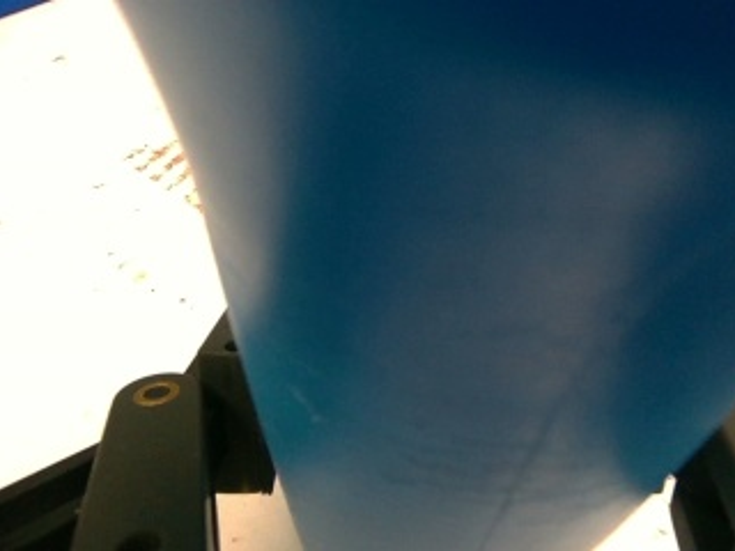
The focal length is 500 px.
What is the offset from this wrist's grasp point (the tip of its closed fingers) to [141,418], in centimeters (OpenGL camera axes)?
(-4.1, -1.1, 4.4)

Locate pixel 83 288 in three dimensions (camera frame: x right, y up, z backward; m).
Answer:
(-0.110, -0.005, -0.194)

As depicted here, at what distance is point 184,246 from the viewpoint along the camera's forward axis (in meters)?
0.208

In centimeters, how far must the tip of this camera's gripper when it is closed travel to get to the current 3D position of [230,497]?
8.4

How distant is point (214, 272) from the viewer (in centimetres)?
20.0

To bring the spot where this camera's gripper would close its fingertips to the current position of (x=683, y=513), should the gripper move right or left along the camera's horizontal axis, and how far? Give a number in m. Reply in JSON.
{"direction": "right", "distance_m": 0.035}

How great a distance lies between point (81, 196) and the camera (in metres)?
0.227

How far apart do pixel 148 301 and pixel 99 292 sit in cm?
2.0

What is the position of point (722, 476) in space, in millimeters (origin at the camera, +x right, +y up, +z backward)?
(45, -25, -62)

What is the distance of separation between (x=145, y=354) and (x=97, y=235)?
68mm

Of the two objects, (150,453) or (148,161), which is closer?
(150,453)

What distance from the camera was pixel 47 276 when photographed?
0.197m

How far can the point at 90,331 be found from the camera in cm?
18.1

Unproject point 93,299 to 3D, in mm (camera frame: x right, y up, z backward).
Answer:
(-105, -9, -190)

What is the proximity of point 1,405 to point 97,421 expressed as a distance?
1.34 inches

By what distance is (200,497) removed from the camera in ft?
0.185

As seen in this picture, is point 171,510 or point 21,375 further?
point 21,375

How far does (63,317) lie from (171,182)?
80 mm

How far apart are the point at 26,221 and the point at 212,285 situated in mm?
94

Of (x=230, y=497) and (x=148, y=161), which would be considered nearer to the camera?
(x=230, y=497)

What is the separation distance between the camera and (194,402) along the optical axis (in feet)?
0.239

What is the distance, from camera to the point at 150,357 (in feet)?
0.575

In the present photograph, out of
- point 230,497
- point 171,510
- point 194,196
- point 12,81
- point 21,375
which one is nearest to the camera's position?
point 171,510

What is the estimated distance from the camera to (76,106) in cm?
27.2

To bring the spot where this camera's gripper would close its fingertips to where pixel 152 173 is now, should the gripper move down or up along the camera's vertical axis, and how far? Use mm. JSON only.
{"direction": "up", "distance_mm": 57}

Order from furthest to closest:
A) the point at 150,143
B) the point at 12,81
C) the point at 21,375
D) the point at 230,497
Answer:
the point at 12,81 → the point at 150,143 → the point at 21,375 → the point at 230,497

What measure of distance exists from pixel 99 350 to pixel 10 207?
97 mm
